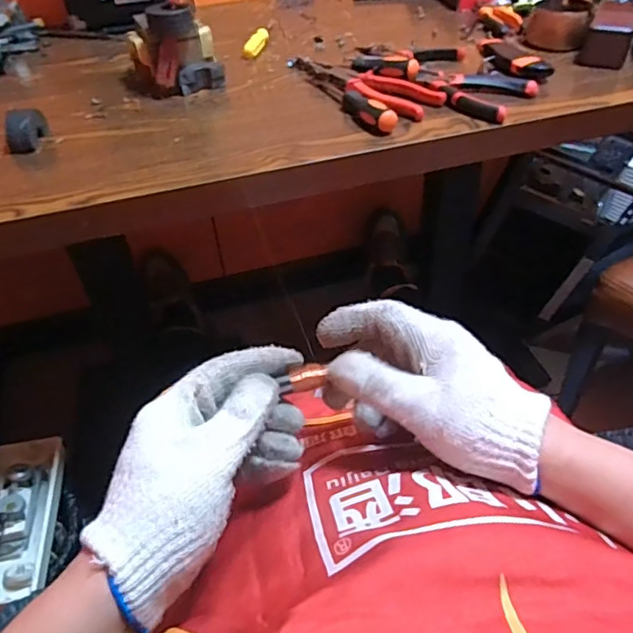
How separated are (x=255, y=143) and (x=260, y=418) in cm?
37.4

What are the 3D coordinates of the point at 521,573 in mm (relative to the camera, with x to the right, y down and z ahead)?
(97, 122, 263)

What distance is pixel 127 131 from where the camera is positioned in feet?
2.106

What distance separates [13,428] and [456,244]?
992mm

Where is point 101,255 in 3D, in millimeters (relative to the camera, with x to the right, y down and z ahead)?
(-365, -103, 941)

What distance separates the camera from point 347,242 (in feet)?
4.769

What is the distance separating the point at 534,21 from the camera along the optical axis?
30.26 inches

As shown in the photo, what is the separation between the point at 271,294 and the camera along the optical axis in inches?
48.53

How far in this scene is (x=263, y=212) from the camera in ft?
4.573

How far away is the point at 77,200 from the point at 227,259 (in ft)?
2.843

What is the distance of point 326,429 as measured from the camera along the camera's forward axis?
419 millimetres

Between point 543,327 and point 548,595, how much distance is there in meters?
1.094

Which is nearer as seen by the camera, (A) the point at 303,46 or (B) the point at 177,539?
(B) the point at 177,539

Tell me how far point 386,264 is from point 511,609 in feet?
3.237

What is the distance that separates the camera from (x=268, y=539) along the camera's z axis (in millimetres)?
330

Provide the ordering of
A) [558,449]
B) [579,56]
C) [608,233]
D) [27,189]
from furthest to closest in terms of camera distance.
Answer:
[608,233] → [579,56] → [27,189] → [558,449]

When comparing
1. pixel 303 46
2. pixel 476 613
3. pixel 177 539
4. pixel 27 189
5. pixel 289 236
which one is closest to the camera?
pixel 476 613

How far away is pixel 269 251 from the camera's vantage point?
4.700 feet

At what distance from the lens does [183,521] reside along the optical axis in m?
0.285

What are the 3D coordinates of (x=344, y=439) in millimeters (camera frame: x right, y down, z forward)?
(20, 88, 395)

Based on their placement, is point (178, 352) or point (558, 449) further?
point (178, 352)

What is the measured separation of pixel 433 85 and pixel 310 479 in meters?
0.507

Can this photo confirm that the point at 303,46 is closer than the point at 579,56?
No
